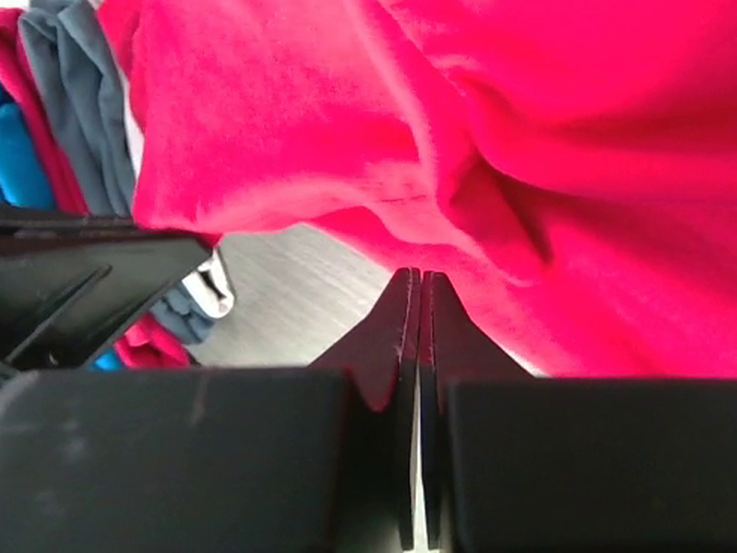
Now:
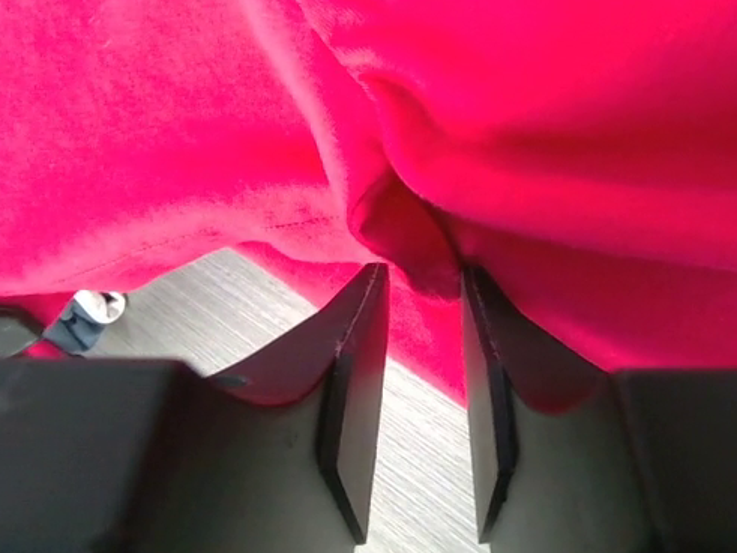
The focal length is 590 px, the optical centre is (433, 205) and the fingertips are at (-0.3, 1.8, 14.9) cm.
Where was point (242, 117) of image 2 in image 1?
[367, 104]
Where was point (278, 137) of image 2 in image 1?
[390, 122]
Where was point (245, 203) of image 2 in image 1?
[363, 174]
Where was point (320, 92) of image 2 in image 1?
[415, 90]
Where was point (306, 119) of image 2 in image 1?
[404, 112]
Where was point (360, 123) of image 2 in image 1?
[451, 115]
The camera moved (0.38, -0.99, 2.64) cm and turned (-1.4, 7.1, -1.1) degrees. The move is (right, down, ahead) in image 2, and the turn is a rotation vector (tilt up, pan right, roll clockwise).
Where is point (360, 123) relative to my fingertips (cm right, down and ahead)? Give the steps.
In image 1: (451, 115)
Lens distortion: small
With the camera's turn undone = (451, 115) rotated by (1.4, -7.1, 1.1) degrees = (380, 99)
Parallax in y = 99 - 123 = -24 px
Pixels from centre = 99 - 205 = -106 px
Depth = (focal length · move down - pixels from centre · move ahead) / parallax = (590 · (-0.99) - (-106) · 2.64) / (-24) = (-584.1 - (-279.84)) / (-24) = -304.26 / (-24) = 12.7 cm
Right of the camera = (x - centre x) · depth / focal length = (360 - 433) · 12.7 / 590 = -1.6 cm
Down from the camera = (y - centre y) · depth / focal length = (123 - 205) · 12.7 / 590 = -1.8 cm
Offset = (right, down, depth) - fingertips = (-1.6, -1.8, 12.7) - (-0.3, 1.8, 14.9) = (-1.3, -3.6, -2.2) cm
Between the fingers? no
